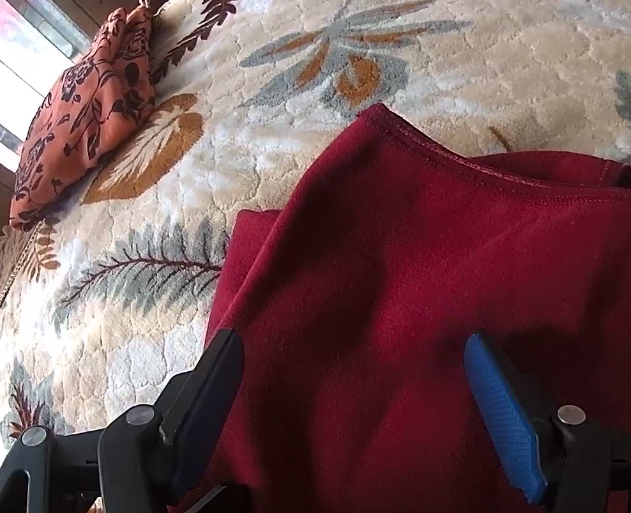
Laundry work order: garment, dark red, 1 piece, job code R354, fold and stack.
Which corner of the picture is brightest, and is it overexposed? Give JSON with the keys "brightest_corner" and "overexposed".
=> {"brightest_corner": "top left", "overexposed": true}
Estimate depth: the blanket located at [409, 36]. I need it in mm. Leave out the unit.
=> 229
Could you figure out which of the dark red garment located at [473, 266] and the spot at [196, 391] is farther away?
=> dark red garment located at [473, 266]
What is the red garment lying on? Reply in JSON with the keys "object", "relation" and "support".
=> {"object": "red garment", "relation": "on", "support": "cream quilted cover with a leaf and flower pattern"}
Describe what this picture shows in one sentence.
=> A gripper with two black jaws, one with a blue pad, is held over a dark red garment on a cream quilted cover with a leaf and flower pattern, with an orange floral cloth item near the top left corner.
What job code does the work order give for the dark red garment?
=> R354
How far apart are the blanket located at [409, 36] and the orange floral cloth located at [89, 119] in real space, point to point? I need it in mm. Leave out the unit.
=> 311
